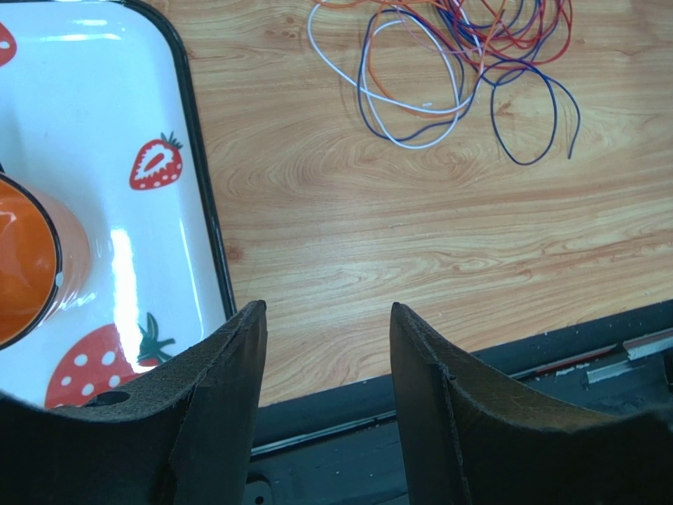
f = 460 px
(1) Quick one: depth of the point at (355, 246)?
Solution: Its depth is about 35.7cm.
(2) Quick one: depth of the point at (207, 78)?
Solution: Its depth is about 31.8cm.
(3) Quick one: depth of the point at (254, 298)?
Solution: Its depth is about 33.3cm.
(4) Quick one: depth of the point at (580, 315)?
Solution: Its depth is about 43.0cm.
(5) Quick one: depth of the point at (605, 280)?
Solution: Its depth is about 43.9cm.
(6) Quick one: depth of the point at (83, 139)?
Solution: Its depth is about 29.1cm.
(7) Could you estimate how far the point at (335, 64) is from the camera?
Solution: Maybe 34.8cm.
